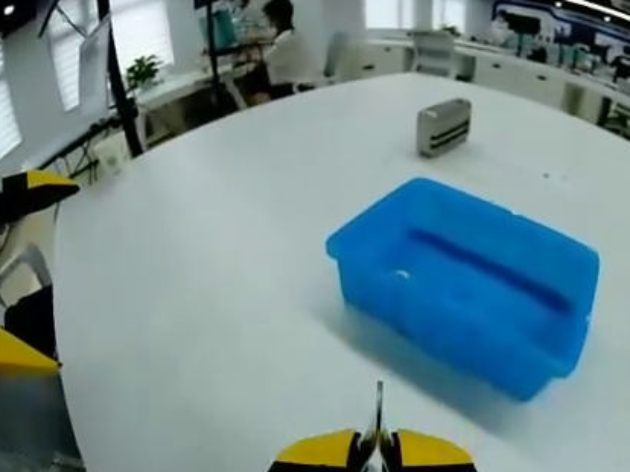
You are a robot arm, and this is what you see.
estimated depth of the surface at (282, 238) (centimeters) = 31
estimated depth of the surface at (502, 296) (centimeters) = 21
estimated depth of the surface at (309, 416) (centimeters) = 17
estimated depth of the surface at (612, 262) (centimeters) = 22
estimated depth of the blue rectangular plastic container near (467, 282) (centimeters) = 23
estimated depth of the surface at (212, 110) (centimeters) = 230
